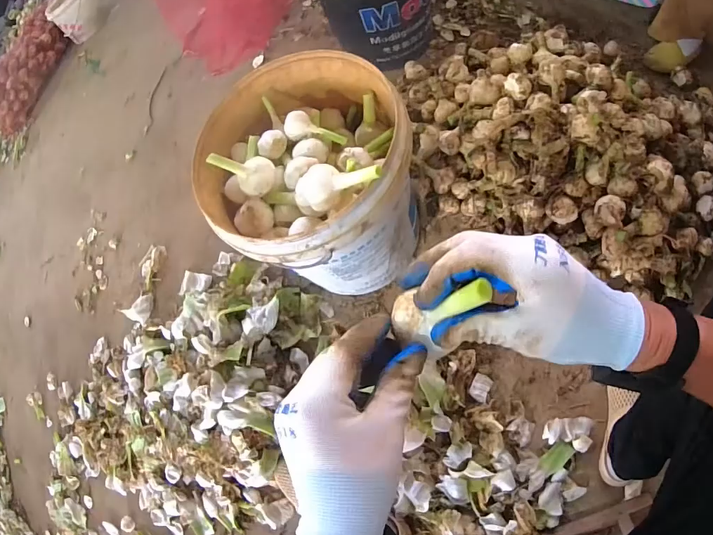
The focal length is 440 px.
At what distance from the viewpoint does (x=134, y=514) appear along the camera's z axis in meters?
0.911

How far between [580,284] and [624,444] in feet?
1.600

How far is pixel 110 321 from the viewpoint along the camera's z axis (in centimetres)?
106.3

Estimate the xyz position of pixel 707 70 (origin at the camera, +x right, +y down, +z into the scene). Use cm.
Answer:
(100.1, -60.2, 86.9)

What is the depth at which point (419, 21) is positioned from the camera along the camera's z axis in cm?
94.8

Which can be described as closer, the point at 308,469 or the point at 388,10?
the point at 308,469

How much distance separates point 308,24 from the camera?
1.224 metres

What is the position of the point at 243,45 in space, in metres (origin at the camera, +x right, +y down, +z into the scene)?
(-0.335, -0.597, 1.058)

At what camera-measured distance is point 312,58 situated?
63.6 centimetres

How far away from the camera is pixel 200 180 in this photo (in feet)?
2.004

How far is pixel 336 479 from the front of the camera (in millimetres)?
242

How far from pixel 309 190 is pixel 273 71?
261 millimetres

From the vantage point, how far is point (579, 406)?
71.2 cm

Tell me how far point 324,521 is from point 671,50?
4.370 ft

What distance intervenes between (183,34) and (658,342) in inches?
62.74

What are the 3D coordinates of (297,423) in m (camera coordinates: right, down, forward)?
(-0.038, 0.092, 0.247)

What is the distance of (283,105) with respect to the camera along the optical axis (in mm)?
719

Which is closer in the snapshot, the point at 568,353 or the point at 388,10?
the point at 568,353

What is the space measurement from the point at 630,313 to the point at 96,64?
2085 millimetres

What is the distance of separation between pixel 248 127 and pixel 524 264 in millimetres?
566
